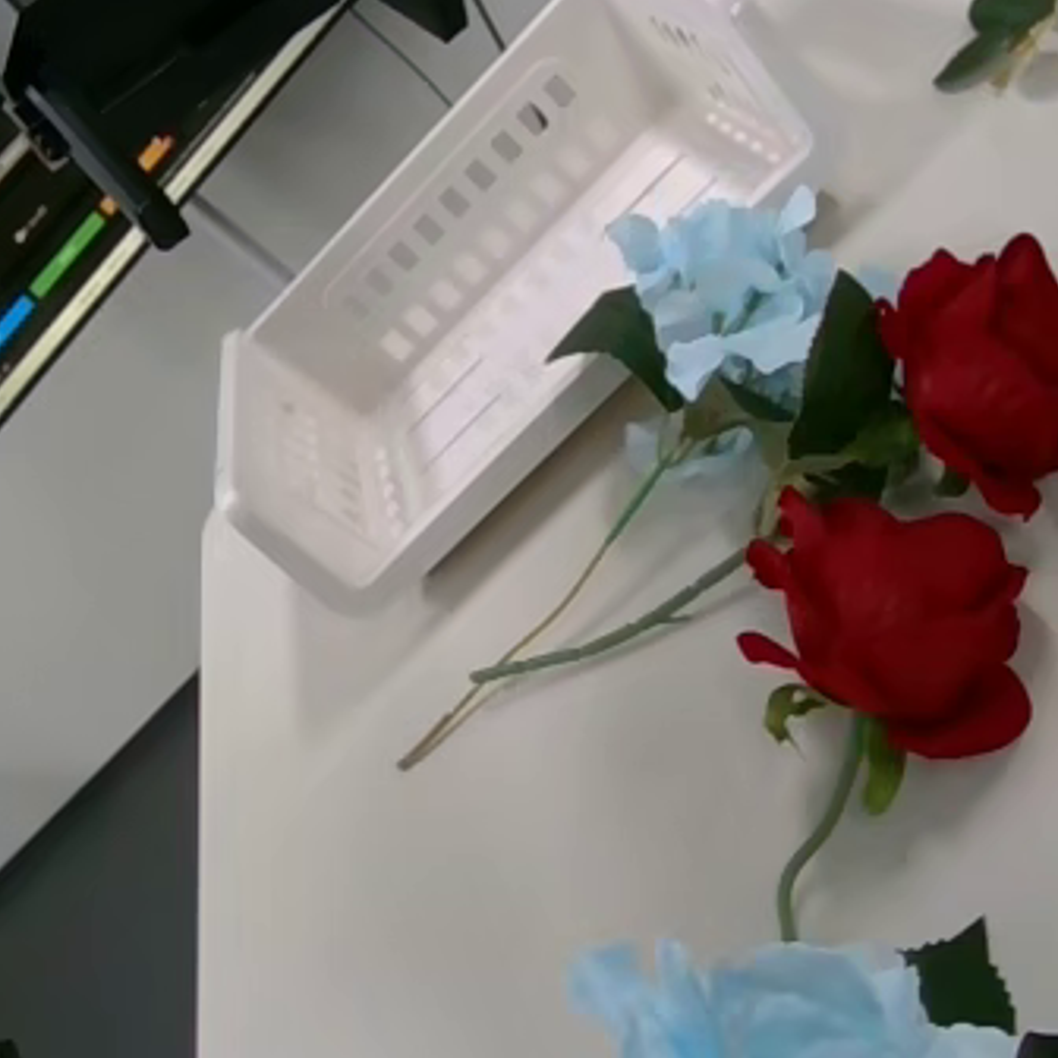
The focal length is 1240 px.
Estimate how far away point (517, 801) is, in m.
0.515
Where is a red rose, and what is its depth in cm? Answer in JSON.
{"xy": [1006, 379], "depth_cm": 37.9}
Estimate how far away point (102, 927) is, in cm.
249.4
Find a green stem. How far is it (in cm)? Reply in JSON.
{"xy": [675, 609], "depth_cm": 51.2}
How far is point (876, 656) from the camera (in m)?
0.353
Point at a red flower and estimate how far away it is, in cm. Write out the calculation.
Location: (930, 631)
Edge pixels: (877, 720), (906, 524)
Size in pixels = sqrt((906 - 877)^2 + (720 - 524)^2) = 198 px
True size: about 5.8 cm
Distance from the camera = focal length * true size / size in pixels = 1240 * 5.8 / 198 = 36.3 cm
